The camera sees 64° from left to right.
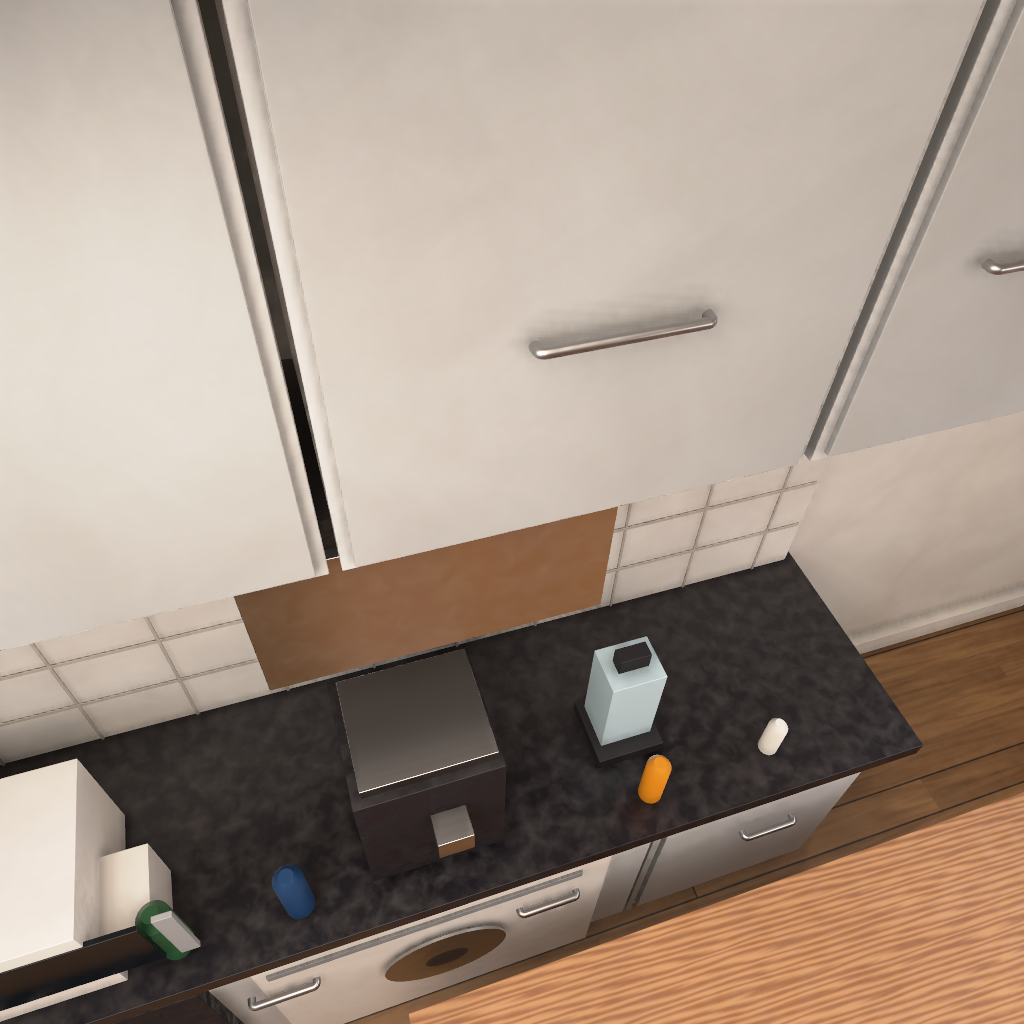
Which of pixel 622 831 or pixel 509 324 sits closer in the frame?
pixel 509 324

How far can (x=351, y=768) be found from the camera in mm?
1691

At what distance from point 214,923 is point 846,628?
2571 millimetres

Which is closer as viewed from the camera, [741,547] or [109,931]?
[109,931]

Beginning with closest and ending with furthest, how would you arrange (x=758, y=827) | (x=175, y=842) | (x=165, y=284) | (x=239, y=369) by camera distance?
(x=165, y=284) → (x=239, y=369) → (x=175, y=842) → (x=758, y=827)

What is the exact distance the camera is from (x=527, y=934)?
2426 mm

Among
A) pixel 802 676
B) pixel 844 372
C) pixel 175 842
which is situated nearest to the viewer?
pixel 844 372

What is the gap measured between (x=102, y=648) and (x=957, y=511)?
9.006 ft

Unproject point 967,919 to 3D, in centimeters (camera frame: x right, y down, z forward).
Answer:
(115.9, 103.7, 210.2)

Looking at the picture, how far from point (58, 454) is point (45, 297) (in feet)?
0.68

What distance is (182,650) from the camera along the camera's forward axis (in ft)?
6.59

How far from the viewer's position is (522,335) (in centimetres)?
103.0

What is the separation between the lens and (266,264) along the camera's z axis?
1441 mm

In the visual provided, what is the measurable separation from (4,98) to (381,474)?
585mm

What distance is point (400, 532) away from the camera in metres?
1.23

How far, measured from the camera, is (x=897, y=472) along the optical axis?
261.0cm

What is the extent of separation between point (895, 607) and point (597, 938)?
176.1cm

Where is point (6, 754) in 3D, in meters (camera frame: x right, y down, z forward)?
(-1.278, 0.613, 2.089)

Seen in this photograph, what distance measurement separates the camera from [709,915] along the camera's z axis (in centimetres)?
209.3

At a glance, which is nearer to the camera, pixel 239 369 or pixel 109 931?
pixel 239 369

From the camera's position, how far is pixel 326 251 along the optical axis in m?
0.87

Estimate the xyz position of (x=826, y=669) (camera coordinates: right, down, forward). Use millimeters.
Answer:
(898, 450, 2360)

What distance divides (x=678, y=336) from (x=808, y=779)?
4.875 feet
